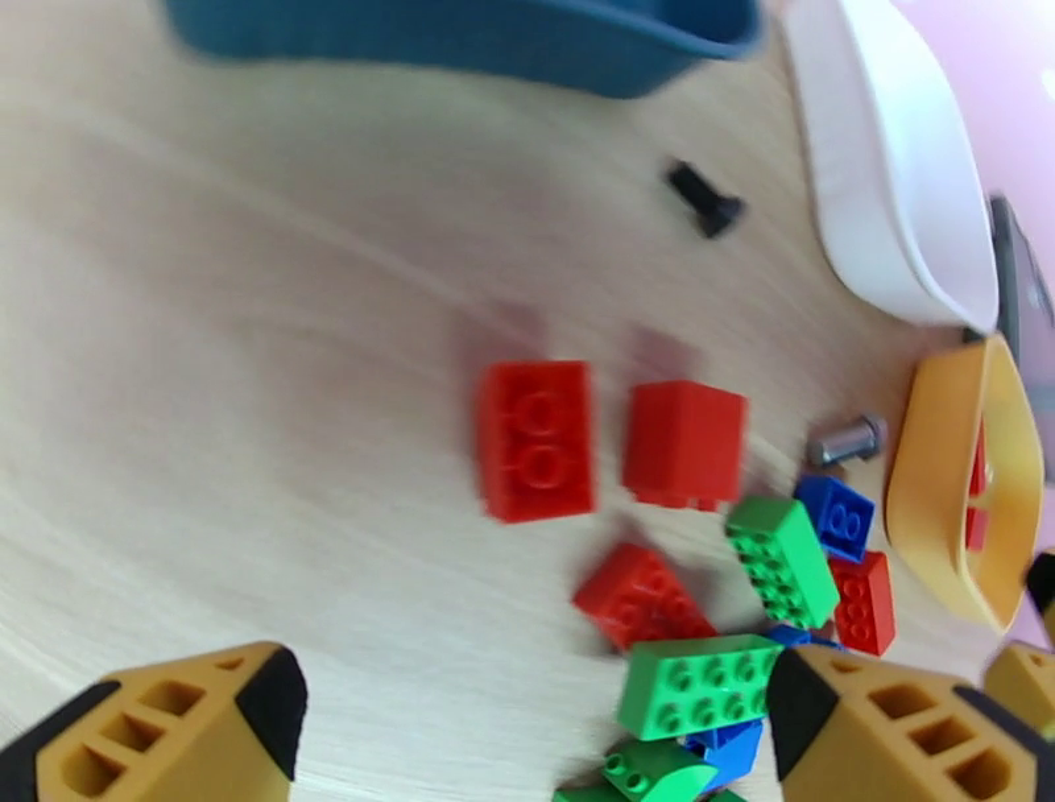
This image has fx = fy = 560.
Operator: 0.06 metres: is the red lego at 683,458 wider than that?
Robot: No.
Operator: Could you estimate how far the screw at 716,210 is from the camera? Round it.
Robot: 21 centimetres.
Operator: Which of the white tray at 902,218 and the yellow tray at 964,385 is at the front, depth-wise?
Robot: The white tray.
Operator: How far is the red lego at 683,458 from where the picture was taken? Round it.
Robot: 18 centimetres.
